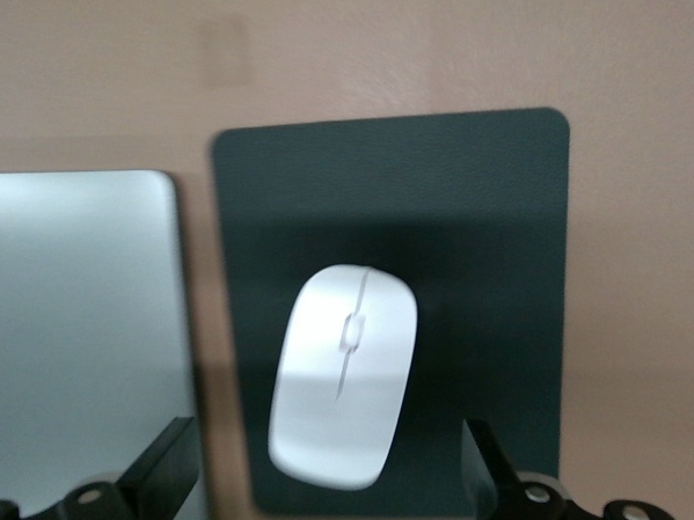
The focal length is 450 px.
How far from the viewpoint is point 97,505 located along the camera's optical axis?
104 millimetres

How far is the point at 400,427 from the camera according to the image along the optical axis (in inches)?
8.96

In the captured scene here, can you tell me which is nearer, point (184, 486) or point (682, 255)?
point (184, 486)

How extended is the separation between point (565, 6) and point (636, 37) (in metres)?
0.03

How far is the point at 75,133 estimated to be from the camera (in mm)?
215

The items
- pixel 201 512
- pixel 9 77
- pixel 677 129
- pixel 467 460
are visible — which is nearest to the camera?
pixel 467 460

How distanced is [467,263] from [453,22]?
106 mm

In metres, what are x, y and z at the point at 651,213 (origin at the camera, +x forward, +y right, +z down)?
(0.196, 0.137, -0.021)

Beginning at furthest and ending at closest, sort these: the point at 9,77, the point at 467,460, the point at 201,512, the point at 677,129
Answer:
the point at 201,512
the point at 9,77
the point at 677,129
the point at 467,460

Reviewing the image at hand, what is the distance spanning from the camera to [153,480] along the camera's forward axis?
12.1cm

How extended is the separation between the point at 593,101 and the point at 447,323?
11.8cm

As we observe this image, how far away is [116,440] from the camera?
0.769 feet

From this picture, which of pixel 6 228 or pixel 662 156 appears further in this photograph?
pixel 6 228

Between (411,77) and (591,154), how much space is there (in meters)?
0.09

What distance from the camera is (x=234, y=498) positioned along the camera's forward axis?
245 millimetres

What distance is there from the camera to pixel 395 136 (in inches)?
7.92

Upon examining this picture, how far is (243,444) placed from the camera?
23.9 cm

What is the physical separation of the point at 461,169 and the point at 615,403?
0.451 ft

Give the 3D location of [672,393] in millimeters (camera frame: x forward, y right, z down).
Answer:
(211, 158, 64)

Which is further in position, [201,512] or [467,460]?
[201,512]

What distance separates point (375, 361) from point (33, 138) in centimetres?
19.7

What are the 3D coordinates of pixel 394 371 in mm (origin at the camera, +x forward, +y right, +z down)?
(216, 23, 54)

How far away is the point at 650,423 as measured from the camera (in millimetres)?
215
